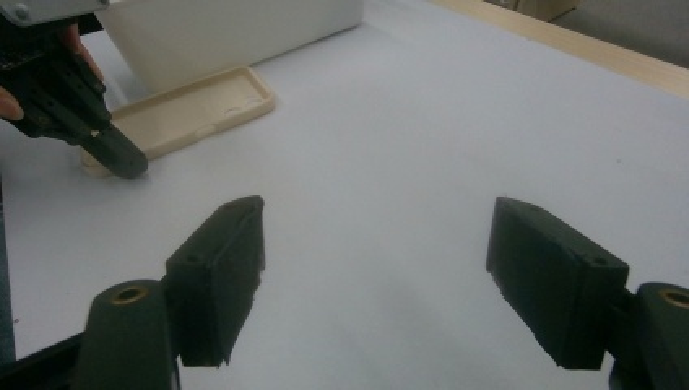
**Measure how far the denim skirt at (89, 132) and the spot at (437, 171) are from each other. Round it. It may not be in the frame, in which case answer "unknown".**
unknown

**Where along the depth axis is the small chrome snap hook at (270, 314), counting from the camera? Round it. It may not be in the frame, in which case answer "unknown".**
unknown

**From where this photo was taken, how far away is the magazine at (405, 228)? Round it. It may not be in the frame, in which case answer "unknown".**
unknown

**Where along the depth axis is the case at (192, 104), counting from the camera? Roughly is fine. It may not be in the frame, in which case answer "unknown".**
339 mm

**Depth of the spot at (511, 194) from the viewer? Roughly is fine.**
246 mm

**Given the spot at (216, 324) and the spot at (163, 130), return the one farther from the camera.**
the spot at (163, 130)

